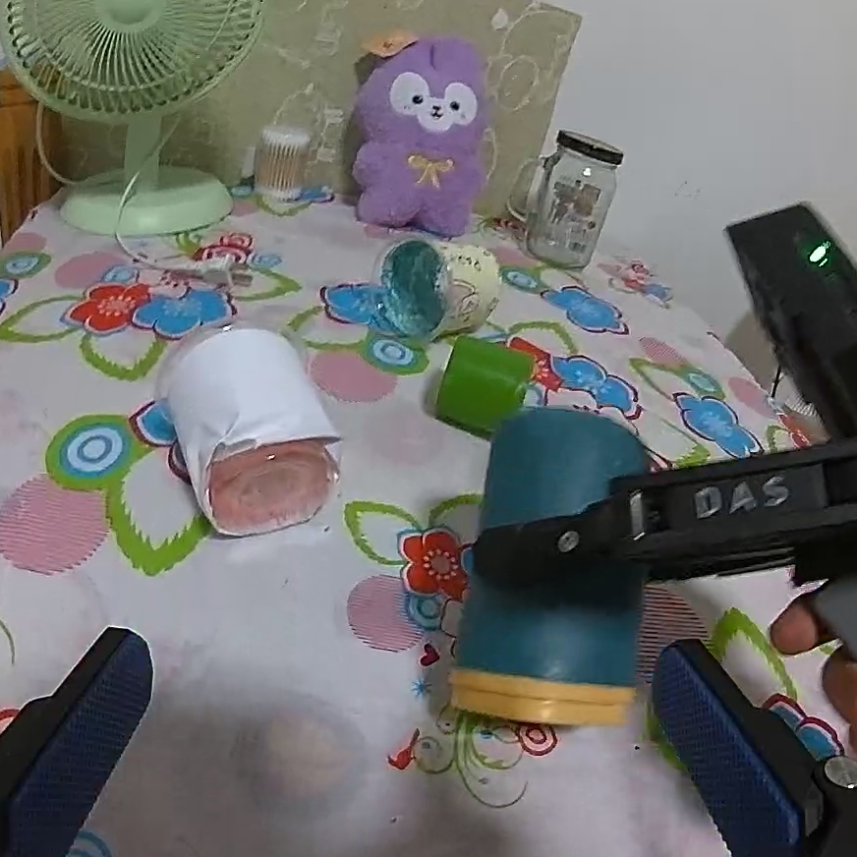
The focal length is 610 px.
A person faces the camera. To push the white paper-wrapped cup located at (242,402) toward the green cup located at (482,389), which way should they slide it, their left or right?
Left.
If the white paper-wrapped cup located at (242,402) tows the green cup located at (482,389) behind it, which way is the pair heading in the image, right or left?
Left.
